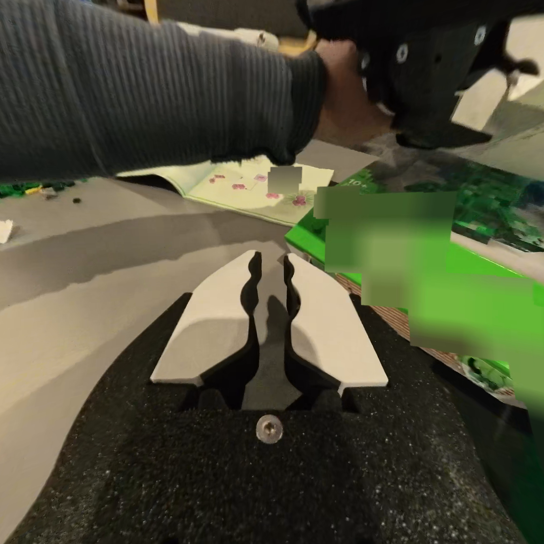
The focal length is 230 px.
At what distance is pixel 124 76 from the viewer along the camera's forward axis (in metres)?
0.12

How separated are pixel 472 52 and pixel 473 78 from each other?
1.9cm

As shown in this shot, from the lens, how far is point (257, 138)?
16.0 cm

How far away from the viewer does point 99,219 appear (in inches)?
12.45

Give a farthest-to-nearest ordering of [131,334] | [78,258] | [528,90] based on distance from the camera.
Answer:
1. [78,258]
2. [131,334]
3. [528,90]

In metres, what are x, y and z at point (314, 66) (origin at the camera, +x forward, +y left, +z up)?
(0.143, -0.027, 0.129)

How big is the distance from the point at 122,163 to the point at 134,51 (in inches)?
2.33

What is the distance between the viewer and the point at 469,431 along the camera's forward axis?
16.8 cm

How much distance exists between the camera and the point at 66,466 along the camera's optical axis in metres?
0.05

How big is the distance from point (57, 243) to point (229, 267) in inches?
11.90

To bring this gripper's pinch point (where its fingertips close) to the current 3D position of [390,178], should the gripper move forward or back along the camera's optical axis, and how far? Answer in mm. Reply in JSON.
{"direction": "forward", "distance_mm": 104}

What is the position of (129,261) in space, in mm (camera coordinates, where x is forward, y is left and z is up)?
(267, 167, 12)

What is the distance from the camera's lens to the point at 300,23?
11.57 inches

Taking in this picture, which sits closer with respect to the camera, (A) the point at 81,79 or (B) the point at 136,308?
(A) the point at 81,79

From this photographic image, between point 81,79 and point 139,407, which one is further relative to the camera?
point 81,79

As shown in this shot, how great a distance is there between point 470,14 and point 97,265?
33.2 cm

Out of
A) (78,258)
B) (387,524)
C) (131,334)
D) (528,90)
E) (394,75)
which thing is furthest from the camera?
(78,258)

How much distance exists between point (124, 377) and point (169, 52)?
15.7 centimetres

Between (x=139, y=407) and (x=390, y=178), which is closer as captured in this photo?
(x=139, y=407)

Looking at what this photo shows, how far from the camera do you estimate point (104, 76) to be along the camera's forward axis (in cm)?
11.6

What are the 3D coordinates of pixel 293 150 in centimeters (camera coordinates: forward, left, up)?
(17.7, -1.7, 9.4)

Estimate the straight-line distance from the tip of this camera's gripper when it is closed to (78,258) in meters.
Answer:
0.26

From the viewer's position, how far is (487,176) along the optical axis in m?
0.25

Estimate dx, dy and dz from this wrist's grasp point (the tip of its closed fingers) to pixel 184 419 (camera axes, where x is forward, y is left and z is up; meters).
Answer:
(-0.093, 0.019, -0.043)

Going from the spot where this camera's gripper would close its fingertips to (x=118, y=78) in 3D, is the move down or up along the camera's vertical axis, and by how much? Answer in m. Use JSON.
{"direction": "up", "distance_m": 0.091}

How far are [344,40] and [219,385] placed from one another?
0.501 feet

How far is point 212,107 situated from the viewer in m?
0.14
